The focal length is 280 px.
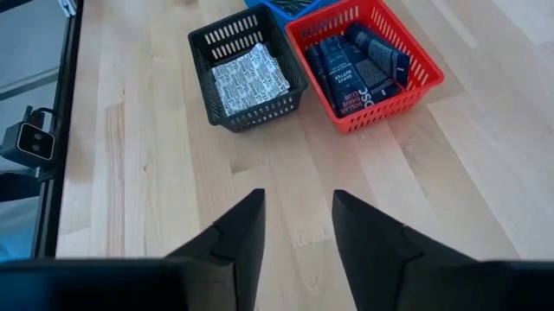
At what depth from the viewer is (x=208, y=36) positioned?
371mm

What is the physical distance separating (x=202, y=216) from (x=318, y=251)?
0.440ft

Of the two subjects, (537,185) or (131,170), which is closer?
(537,185)

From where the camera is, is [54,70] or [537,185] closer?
[537,185]

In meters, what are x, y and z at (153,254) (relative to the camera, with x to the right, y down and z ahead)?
(-0.134, 0.110, 0.308)

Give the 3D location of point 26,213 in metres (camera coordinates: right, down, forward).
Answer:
(-0.328, 0.078, 0.366)

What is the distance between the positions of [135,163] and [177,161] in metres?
0.062

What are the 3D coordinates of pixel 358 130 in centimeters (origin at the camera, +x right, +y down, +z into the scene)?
(9.5, -2.8, 31.8)

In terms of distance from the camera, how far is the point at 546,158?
26.6cm

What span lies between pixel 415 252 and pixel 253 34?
0.376 m

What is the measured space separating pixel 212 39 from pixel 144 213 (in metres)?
0.240

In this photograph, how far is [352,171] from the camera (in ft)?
0.985

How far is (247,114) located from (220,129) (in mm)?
70

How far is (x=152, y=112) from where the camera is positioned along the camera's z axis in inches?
15.54

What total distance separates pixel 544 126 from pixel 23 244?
1.979 ft

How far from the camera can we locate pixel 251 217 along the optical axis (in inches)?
3.11

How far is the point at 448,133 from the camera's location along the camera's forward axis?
11.63 inches

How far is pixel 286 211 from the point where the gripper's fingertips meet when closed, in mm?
192

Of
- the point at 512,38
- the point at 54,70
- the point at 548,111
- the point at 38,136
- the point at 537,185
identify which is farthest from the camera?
the point at 54,70

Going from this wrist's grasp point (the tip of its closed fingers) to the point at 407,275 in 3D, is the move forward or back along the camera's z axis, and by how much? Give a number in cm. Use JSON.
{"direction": "back", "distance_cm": 5.1}

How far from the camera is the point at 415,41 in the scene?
28.4 centimetres

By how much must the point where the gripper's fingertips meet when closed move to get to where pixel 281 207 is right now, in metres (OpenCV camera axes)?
(-0.004, 0.038, 0.191)

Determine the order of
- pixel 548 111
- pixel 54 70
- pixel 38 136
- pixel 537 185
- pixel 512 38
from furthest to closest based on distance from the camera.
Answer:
pixel 54 70, pixel 38 136, pixel 512 38, pixel 548 111, pixel 537 185

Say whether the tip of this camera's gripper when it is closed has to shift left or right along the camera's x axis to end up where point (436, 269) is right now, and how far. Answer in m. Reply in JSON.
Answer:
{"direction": "right", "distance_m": 0.020}

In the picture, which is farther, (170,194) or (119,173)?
(119,173)

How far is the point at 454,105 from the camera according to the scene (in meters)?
0.307

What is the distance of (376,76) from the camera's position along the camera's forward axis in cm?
32.3
